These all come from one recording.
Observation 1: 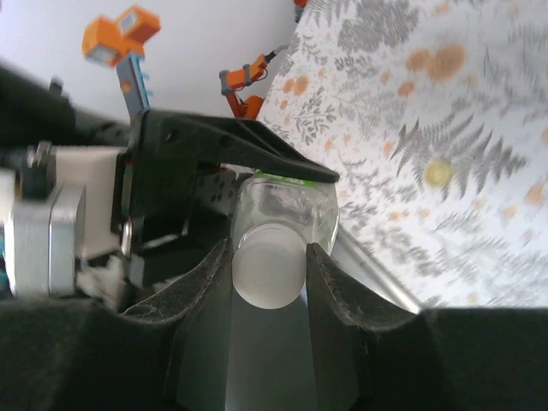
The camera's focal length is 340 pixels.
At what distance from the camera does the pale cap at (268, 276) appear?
The pale cap at (268, 276) is at a depth of 5.6 inches.
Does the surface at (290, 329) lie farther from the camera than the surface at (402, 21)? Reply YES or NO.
YES.
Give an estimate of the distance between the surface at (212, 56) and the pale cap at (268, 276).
Going straight from the surface at (212, 56) to the pale cap at (268, 276) covers 26.4 inches.
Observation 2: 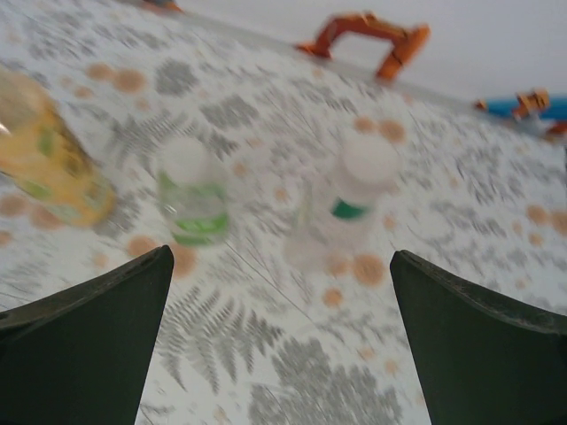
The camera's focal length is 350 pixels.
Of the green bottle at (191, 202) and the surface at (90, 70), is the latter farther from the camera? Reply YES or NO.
YES.
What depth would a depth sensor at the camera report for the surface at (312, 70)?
The camera is separated from the surface at (312, 70) by 20.0 inches.
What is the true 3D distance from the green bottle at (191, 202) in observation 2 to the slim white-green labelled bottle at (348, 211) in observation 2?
The distance separating the green bottle at (191, 202) in observation 2 and the slim white-green labelled bottle at (348, 211) in observation 2 is roughly 4.9 inches.
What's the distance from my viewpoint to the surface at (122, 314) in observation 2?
Judging by eye, the surface at (122, 314) in observation 2 is 4.1 inches from the camera.
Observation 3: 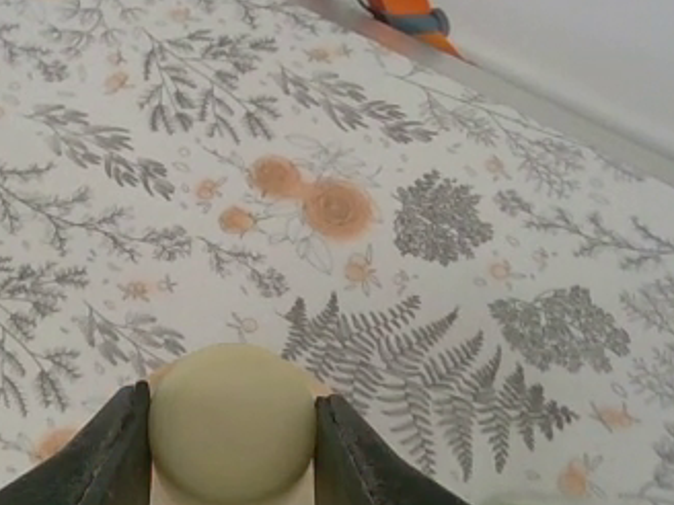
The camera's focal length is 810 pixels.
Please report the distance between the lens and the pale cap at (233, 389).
The pale cap at (233, 389) is at a depth of 5.5 inches.
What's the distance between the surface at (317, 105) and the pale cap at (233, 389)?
In the real scene, the surface at (317, 105) and the pale cap at (233, 389) are separated by 15.3 inches, point to point.
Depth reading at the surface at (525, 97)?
The estimated depth of the surface at (525, 97) from the camera is 21.2 inches.
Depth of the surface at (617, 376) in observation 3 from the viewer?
The surface at (617, 376) in observation 3 lies at roughly 17.4 inches from the camera.
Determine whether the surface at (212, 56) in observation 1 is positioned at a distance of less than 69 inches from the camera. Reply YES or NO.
YES.
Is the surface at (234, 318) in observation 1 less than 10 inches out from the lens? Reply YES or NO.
NO.
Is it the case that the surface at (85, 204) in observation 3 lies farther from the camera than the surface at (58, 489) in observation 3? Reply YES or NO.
YES.
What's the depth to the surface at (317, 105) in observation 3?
The distance from the camera to the surface at (317, 105) in observation 3 is 20.1 inches.
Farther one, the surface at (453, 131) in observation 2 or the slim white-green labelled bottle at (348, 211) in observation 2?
Measured from the camera, the farther of the surface at (453, 131) in observation 2 and the slim white-green labelled bottle at (348, 211) in observation 2 is the surface at (453, 131) in observation 2.
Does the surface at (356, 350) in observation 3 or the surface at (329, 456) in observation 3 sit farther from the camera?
Between the surface at (356, 350) in observation 3 and the surface at (329, 456) in observation 3, the more distant from the lens is the surface at (356, 350) in observation 3.
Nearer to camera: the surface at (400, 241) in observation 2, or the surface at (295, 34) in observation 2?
Comparing the surface at (400, 241) in observation 2 with the surface at (295, 34) in observation 2, the nearer to the camera is the surface at (400, 241) in observation 2.
